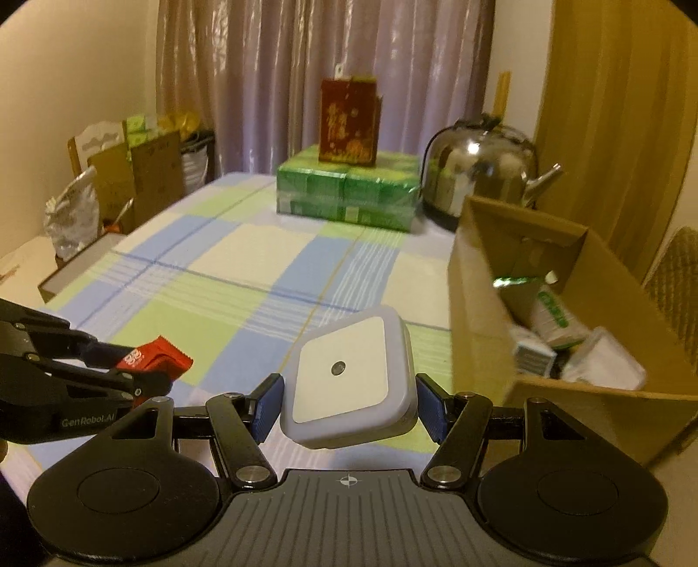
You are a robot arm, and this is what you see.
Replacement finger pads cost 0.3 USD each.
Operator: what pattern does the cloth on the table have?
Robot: plaid checks
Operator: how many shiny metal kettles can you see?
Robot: just one
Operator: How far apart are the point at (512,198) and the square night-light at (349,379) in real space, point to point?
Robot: Approximately 0.583 m.
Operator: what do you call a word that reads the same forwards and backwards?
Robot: It's called a palindrome.
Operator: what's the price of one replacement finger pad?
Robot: 0.3 USD
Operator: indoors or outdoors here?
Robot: It's indoors, in a room with curtains at the back.
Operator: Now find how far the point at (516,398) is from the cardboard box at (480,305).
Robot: Approximately 0.109 m.
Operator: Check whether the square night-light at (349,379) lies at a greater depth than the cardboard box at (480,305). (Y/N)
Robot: N.
